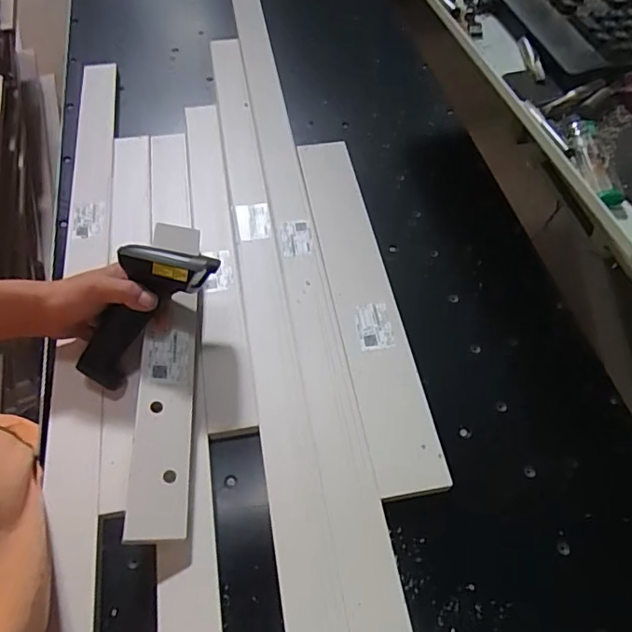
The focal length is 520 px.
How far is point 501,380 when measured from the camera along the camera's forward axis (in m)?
0.565

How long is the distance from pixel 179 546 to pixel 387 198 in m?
0.512

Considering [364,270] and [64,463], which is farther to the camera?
[364,270]

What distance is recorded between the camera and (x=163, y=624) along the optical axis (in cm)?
42.3

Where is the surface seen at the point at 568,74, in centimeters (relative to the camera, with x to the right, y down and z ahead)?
(22.5, -21.6, 46.7)

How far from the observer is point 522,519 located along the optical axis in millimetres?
491

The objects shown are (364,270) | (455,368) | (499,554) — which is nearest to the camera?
(499,554)

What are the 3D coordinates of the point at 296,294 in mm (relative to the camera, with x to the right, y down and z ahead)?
(-23, -26, 618)

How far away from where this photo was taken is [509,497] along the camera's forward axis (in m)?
0.502

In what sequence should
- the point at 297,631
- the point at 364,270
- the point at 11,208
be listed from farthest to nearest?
the point at 11,208, the point at 364,270, the point at 297,631

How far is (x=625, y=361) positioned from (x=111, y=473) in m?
1.262

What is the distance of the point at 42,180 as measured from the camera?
1.783 meters

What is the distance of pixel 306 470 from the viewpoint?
1.632 feet

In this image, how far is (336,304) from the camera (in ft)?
1.986

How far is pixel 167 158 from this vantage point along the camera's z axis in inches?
32.31

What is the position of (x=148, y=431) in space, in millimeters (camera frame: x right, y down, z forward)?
(-155, 107, 485)

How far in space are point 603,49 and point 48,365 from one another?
2.023ft

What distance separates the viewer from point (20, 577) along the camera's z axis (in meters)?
0.360

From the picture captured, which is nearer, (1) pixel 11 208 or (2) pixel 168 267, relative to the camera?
(2) pixel 168 267

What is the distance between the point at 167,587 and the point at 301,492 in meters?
0.136

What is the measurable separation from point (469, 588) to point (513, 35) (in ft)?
1.770

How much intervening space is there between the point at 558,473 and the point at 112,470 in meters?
0.430

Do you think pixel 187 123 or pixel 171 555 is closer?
pixel 171 555
